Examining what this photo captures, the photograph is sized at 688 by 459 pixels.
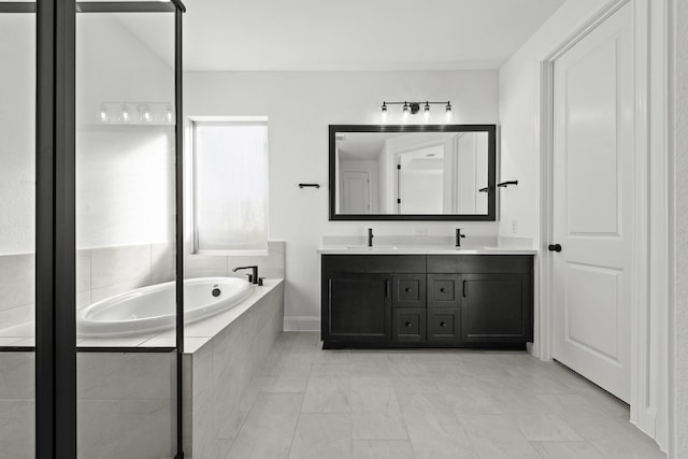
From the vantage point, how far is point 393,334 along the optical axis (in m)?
3.05

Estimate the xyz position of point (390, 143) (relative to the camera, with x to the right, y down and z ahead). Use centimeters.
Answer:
(43, -79, 368)

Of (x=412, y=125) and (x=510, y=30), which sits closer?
(x=510, y=30)

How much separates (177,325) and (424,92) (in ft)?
9.82

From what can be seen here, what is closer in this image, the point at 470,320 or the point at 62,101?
the point at 62,101

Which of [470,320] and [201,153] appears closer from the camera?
[470,320]

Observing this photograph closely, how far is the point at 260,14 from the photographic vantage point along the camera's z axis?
107 inches

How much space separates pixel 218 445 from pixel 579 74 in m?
2.87

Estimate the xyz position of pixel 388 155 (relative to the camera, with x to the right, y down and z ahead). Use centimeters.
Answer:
(41, -68, 368)

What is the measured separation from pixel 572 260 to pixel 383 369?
1.43 m

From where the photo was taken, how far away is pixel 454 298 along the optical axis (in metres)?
3.06

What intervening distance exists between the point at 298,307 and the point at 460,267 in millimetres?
1521

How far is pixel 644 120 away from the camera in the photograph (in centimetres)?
182

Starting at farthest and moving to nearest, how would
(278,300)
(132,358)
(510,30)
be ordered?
(278,300) > (510,30) > (132,358)

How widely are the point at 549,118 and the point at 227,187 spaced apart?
110 inches

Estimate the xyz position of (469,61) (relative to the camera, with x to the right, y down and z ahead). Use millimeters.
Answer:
(1097, -1469, 3502)

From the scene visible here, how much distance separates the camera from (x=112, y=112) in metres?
1.14

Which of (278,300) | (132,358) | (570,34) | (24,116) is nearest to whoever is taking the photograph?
(24,116)

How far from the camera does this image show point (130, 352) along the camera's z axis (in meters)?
1.24

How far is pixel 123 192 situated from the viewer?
122 centimetres

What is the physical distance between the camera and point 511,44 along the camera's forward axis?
317 centimetres

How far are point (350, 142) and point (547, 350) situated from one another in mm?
2317

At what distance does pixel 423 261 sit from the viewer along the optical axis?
10.1 feet
